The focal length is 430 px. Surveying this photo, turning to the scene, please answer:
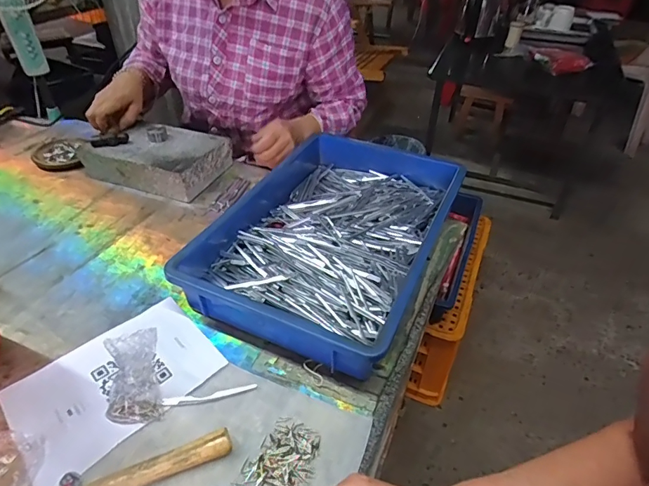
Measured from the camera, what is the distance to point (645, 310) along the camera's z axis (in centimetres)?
117.8

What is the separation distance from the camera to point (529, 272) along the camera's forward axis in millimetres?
1296

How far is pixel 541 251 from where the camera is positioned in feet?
4.50

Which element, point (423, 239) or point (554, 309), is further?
point (554, 309)

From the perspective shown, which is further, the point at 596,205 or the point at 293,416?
the point at 596,205

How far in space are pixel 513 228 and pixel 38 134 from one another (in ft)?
4.47

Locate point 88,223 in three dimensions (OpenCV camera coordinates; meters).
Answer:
(-0.378, -0.031, 0.693)

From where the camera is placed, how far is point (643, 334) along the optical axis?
1.13 meters

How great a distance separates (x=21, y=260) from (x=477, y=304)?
42.55 inches

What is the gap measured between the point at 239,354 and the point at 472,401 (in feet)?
2.43

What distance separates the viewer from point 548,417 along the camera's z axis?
1.01 m

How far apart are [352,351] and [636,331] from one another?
1.06 meters

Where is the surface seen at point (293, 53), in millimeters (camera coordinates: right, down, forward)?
(-57, -354, 807)

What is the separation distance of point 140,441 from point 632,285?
135.6cm

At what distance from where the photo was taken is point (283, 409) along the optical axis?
471 mm

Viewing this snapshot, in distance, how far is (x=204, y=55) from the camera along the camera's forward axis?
0.83 metres

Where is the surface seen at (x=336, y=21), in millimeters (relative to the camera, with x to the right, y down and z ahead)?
(21, -406, 792)

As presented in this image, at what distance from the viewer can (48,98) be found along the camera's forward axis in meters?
1.27

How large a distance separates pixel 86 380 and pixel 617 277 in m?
1.38

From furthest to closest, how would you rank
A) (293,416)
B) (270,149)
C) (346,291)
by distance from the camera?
(270,149) → (346,291) → (293,416)

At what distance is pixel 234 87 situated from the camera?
839mm

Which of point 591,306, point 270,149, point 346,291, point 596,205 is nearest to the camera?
point 346,291

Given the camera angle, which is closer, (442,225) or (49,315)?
(49,315)
